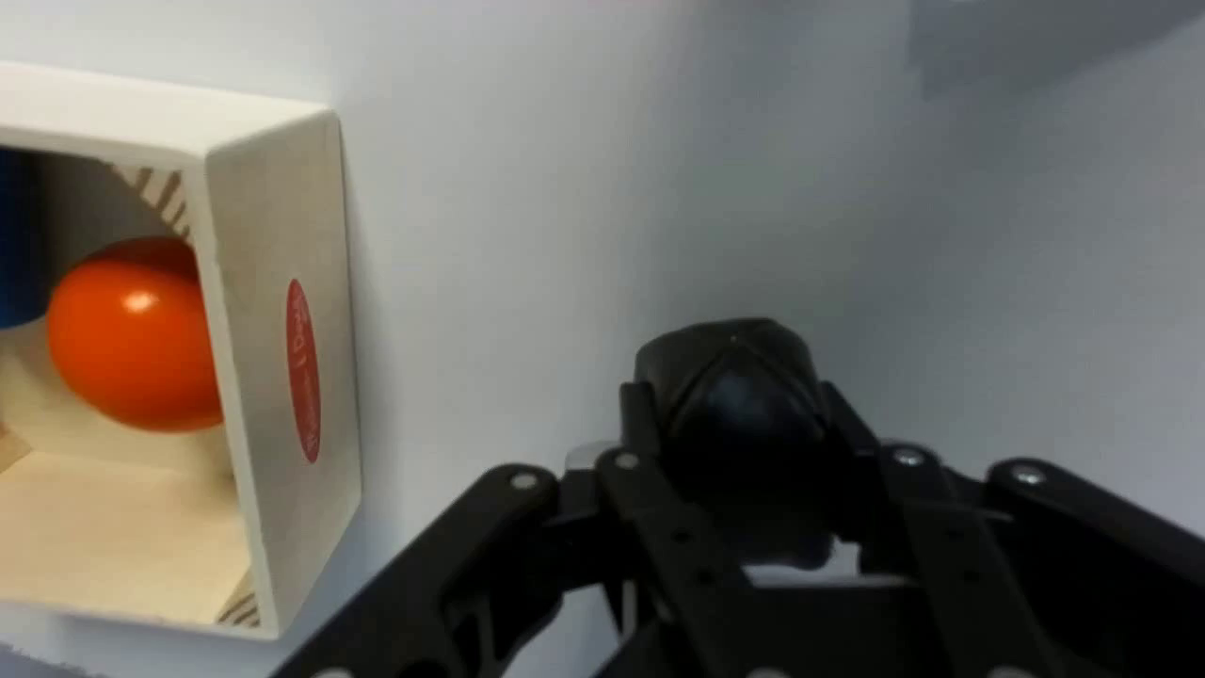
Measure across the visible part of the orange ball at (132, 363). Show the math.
Real span ~ 4.7 cm
Edges: (113, 244), (143, 430)
Apparent span = sqrt((143 - 113)**2 + (430 - 244)**2) = 188 px
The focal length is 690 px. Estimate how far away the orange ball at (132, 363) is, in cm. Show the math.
Distance from the camera = focal length * real span / apparent span = 690 * 4.7 / 188 = 17.2 cm
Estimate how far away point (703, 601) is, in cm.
8.3
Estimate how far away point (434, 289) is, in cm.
20.6
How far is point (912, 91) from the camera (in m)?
0.172
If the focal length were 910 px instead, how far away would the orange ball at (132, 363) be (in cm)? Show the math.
Distance from the camera = focal length * real span / apparent span = 910 * 4.7 / 188 = 22.8 cm
